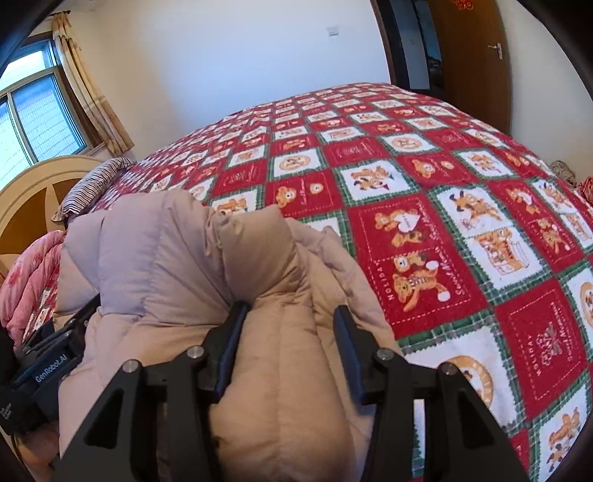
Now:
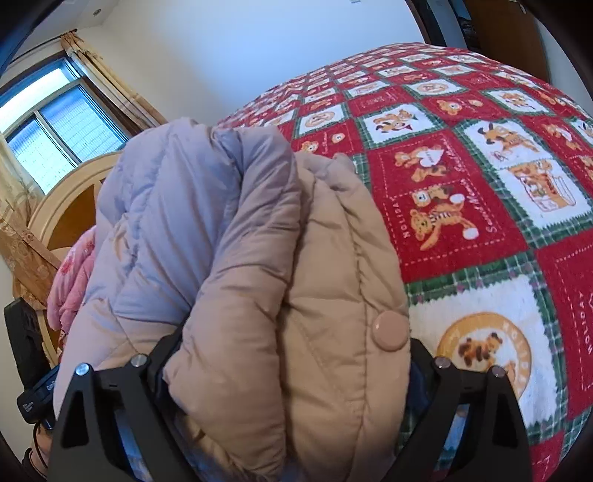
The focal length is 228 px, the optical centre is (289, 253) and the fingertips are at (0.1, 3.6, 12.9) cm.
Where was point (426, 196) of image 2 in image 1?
[406, 262]
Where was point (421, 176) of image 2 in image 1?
[400, 241]
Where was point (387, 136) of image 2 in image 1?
[366, 194]
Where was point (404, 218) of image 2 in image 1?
[388, 282]
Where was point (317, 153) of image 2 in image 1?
[296, 203]
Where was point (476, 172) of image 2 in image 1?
[447, 240]
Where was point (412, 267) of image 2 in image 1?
[398, 326]
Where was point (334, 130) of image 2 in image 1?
[311, 178]
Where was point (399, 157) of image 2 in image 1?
[379, 219]
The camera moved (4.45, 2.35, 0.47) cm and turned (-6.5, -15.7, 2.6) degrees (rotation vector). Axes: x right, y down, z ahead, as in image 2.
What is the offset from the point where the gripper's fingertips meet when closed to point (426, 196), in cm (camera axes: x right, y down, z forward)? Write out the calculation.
Match in image 1: (406, 262)
Lens distortion: too large to triangulate
Estimated depth ≈ 13.4 cm
Right of the camera ≈ 9.5 cm
Down from the camera ≈ -4.0 cm
Offset = (right, down, depth) − fingertips = (9.5, -4.0, 13.4) − (0.1, 3.6, 12.9) = (9.4, -7.6, 0.5) cm
Between the fingers? no
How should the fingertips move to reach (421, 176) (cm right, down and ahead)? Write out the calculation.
Match in image 1: (400, 241)
Lens distortion: too large to triangulate
Estimated depth ≈ 14.6 cm
Right of the camera ≈ 10.1 cm
Down from the camera ≈ -5.9 cm
Offset = (right, down, depth) − fingertips = (10.1, -5.9, 14.6) − (0.1, 3.6, 12.9) = (10.0, -9.5, 1.7) cm
Between the fingers? no
